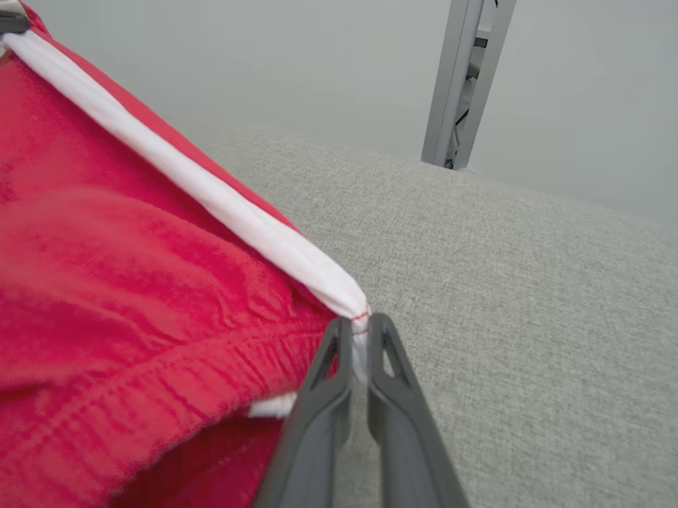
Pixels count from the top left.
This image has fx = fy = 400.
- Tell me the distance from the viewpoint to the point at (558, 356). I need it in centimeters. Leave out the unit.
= 13.5
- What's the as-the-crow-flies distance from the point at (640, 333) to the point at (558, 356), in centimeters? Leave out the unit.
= 4.4
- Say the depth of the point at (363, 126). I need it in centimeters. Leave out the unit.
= 56.8
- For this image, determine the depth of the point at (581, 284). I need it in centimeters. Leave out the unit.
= 17.1
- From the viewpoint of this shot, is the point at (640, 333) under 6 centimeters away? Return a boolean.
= False
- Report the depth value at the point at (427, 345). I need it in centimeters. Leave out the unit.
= 13.3
